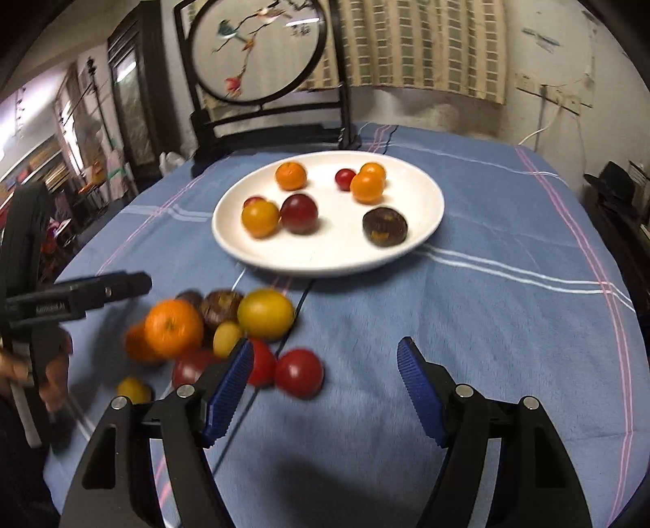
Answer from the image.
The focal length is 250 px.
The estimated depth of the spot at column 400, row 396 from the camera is 13.9cm.
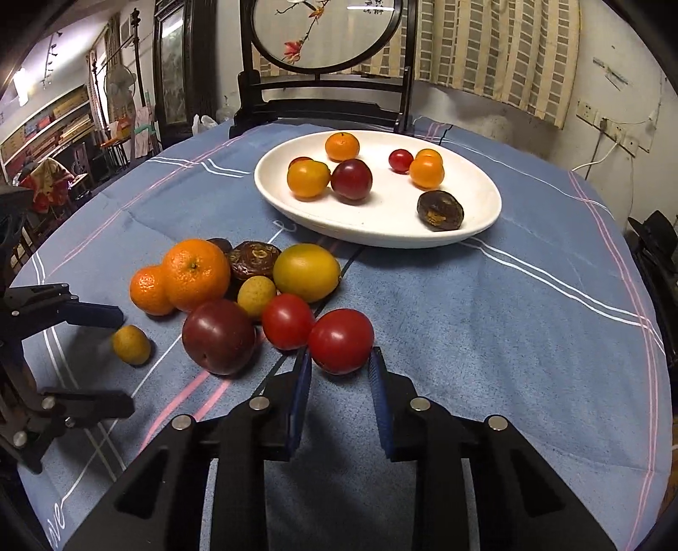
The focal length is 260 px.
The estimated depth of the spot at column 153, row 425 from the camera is 10.5cm.
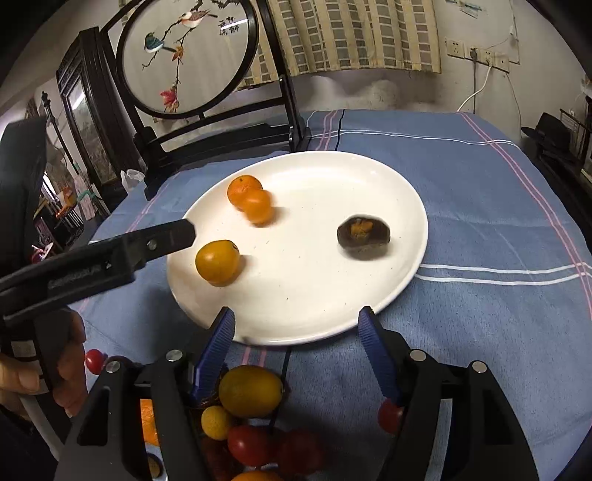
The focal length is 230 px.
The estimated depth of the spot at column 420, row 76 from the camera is 64.3cm.
